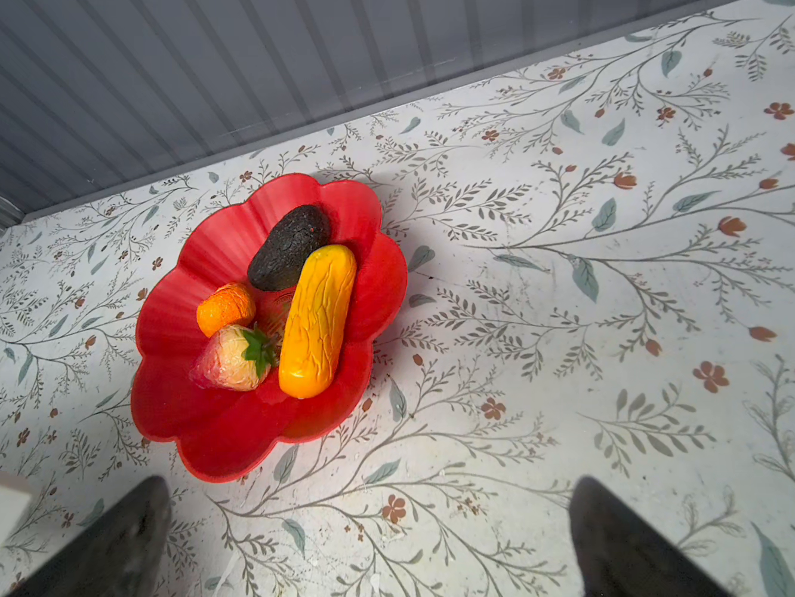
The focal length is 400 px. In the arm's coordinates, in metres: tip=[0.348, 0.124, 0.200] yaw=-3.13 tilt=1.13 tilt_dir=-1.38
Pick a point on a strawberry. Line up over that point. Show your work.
Strawberry: pixel (228, 365)
Going straight down, the gripper lands at: (477, 549)
Offset right in the image ≈ -0.163 m
Offset up in the image ≈ 0.113 m
Image right, in the arm's axes = (cos(yaw), sin(yaw)) = (cos(-3.13), sin(-3.13)) = (-1.000, -0.012)
Image up, in the arm's axes = (-sin(yaw), cos(yaw)) = (0.012, -1.000)
Move = offset right × image right + offset up × image up = -0.163 × (-1.000, -0.012) + 0.113 × (0.012, -1.000) = (0.164, -0.111) m
New position = tip + move = (0.348, 0.124) + (0.164, -0.111) = (0.512, 0.013) m
Distance to move = √(0.164² + (-0.111)²) = 0.198 m
Lined up before the move (within 0.02 m)? 0.198 ≥ 0.02, so no
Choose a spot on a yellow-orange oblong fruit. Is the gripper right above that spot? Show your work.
Yellow-orange oblong fruit: pixel (317, 322)
Going straight down, the gripper lands at: (477, 549)
Offset right in the image ≈ -0.092 m
Offset up in the image ≈ 0.138 m
Image right, in the arm's axes = (cos(yaw), sin(yaw)) = (cos(-3.13), sin(-3.13)) = (-1.000, -0.012)
Image up, in the arm's axes = (-sin(yaw), cos(yaw)) = (0.012, -1.000)
Move = offset right × image right + offset up × image up = -0.092 × (-1.000, -0.012) + 0.138 × (0.012, -1.000) = (0.094, -0.137) m
New position = tip + move = (0.348, 0.124) + (0.094, -0.137) = (0.442, -0.013) m
Distance to move = √(0.094² + (-0.137)²) = 0.166 m
Lined up (within 0.02 m)? 0.166 ≥ 0.02, so no
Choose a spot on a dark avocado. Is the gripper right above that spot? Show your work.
Dark avocado: pixel (290, 247)
Going straight down, the gripper lands at: (477, 549)
Offset right in the image ≈ -0.120 m
Offset up in the image ≈ 0.208 m
Image right, in the arm's axes = (cos(yaw), sin(yaw)) = (cos(-3.13), sin(-3.13)) = (-1.000, -0.012)
Image up, in the arm's axes = (-sin(yaw), cos(yaw)) = (0.012, -1.000)
Move = offset right × image right + offset up × image up = -0.120 × (-1.000, -0.012) + 0.208 × (0.012, -1.000) = (0.122, -0.207) m
New position = tip + move = (0.348, 0.124) + (0.122, -0.207) = (0.470, -0.083) m
Distance to move = √(0.122² + (-0.207)²) = 0.240 m
Lined up (within 0.02 m)? 0.240 ≥ 0.02, so no
